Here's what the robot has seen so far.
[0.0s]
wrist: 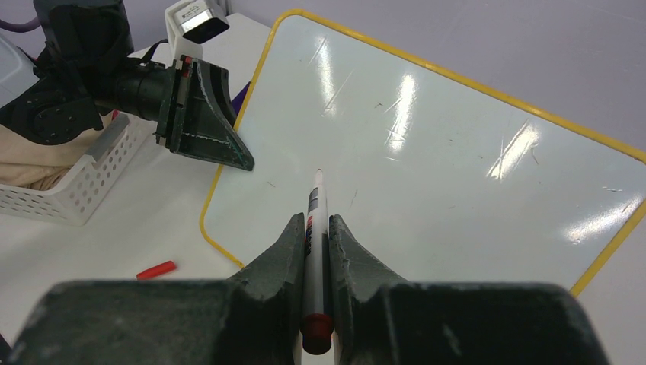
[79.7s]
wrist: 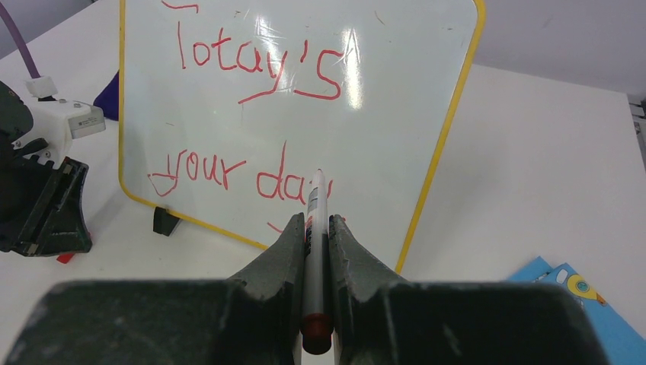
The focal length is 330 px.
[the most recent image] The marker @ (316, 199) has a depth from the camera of 17 centimetres.
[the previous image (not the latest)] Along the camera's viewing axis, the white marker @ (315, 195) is 18 centimetres out.
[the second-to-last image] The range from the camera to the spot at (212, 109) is 34 centimetres.
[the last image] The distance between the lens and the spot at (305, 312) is 9 centimetres.
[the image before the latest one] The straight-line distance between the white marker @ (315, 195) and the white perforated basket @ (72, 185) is 35 centimetres.
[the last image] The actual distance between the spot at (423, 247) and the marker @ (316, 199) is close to 26 centimetres.
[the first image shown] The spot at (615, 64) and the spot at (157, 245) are 69 centimetres apart.
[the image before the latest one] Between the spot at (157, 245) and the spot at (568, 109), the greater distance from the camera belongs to the spot at (568, 109).
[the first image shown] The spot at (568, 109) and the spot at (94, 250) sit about 74 centimetres from each other.
